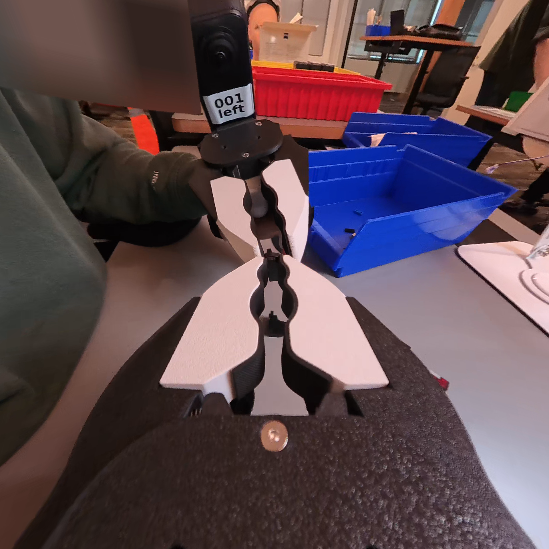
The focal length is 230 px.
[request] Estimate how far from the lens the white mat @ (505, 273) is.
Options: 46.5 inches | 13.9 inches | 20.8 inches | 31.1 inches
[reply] 13.9 inches
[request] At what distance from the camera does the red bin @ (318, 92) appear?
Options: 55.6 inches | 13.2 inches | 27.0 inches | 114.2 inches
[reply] 27.0 inches
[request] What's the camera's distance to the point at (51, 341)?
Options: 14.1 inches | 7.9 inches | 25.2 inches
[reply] 7.9 inches
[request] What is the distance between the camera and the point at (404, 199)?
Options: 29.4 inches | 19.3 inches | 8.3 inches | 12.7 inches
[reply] 19.3 inches
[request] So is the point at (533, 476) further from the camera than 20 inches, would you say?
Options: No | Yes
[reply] No
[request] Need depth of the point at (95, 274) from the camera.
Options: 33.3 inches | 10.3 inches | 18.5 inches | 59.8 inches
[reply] 10.3 inches
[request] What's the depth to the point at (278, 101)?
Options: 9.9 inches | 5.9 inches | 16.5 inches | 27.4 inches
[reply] 27.4 inches
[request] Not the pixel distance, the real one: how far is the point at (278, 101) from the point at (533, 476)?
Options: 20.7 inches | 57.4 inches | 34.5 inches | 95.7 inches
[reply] 34.5 inches
